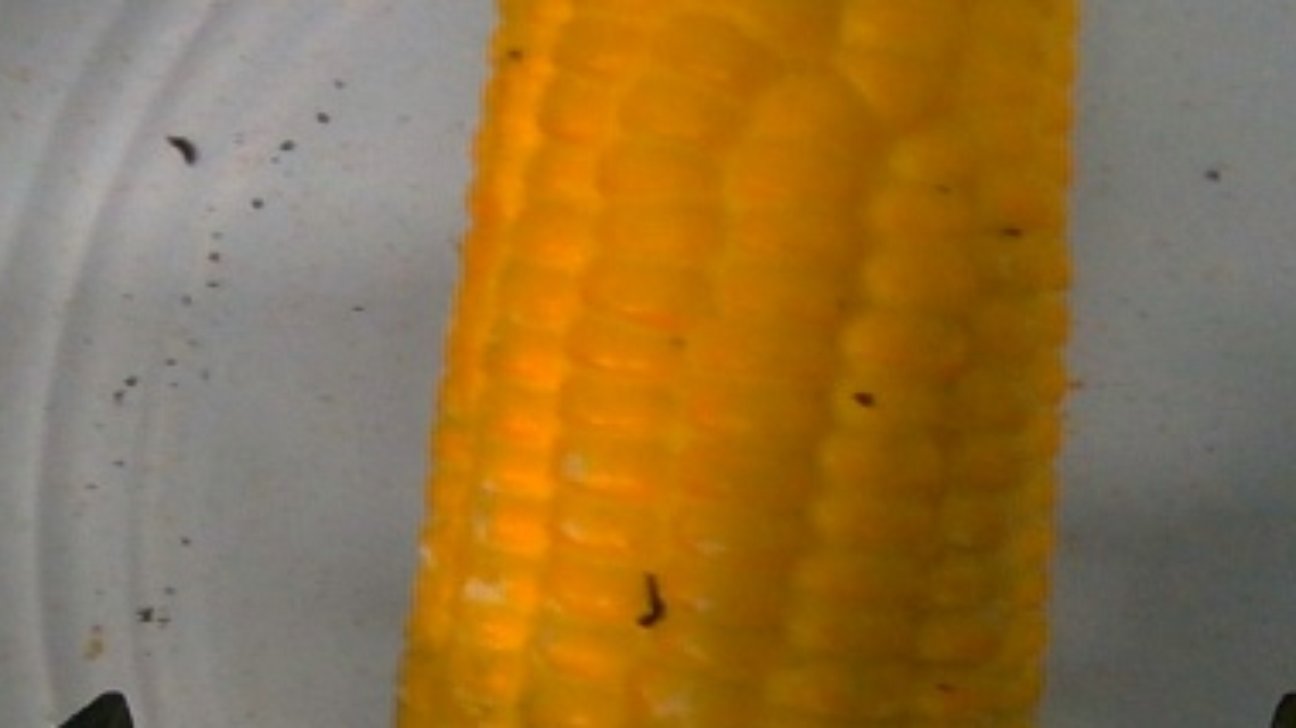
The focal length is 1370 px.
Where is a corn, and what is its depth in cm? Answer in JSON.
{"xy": [733, 610], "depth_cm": 8.4}
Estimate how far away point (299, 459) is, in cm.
13.8
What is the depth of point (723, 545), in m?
0.084
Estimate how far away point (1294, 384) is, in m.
0.123
